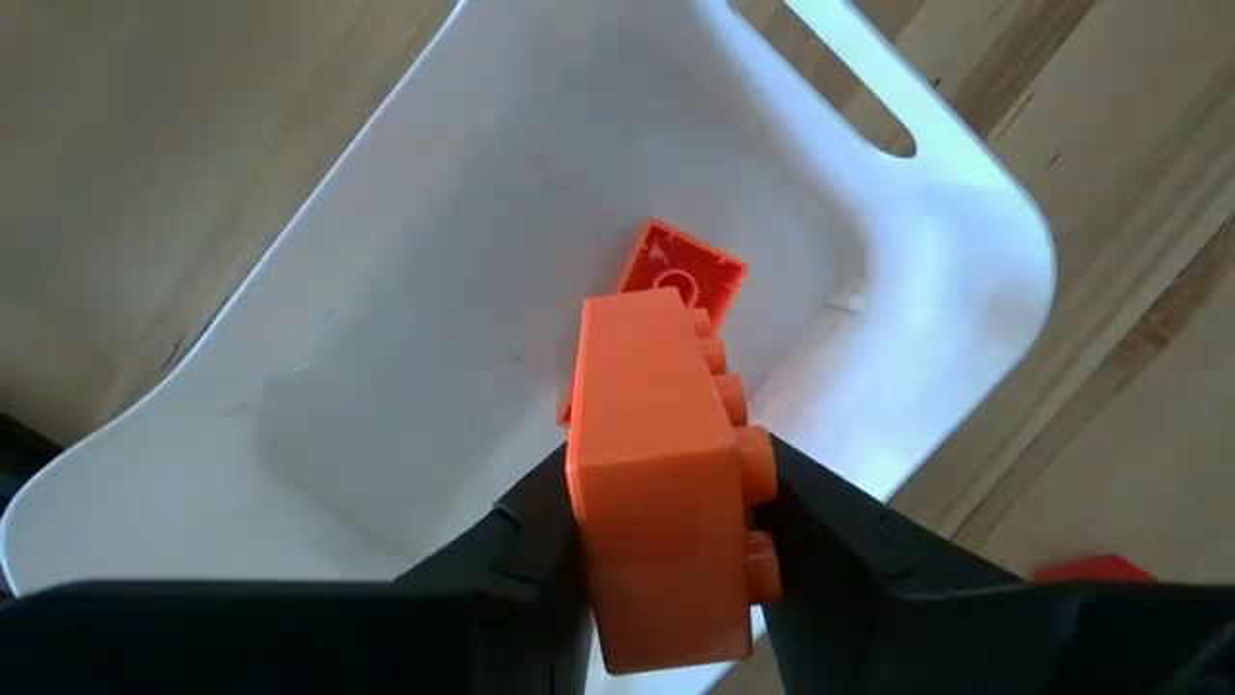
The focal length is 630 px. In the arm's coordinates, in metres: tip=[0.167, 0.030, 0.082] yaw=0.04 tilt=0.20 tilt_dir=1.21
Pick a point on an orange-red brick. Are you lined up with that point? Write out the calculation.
Orange-red brick: pixel (664, 481)
Going straight down, the gripper lands at: (679, 462)
Error right in the image ≈ -0.008 m
Error up in the image ≈ 0.009 m (measured in the arm's xy plane; from this camera angle, the point appears below the landing spot)
Image right, in the arm's axes = (cos(yaw), sin(yaw)) = (cos(0.04), sin(0.04)) = (0.999, 0.040)
Image up, in the arm's axes = (-sin(yaw), cos(yaw)) = (-0.040, 0.999)
Move = error right * image right + error up * image up = -0.008 * (0.999, 0.040) + 0.009 * (-0.040, 0.999) = (-0.008, 0.009) m
Goal = tip + move = (0.167, 0.030) + (-0.008, 0.009) = (0.159, 0.039) m
Length of the move = sqrt((-0.008)^2 + 0.009^2) = 0.012 m
Lined up (within 0.02 m)? 0.012 < 0.02, so yes
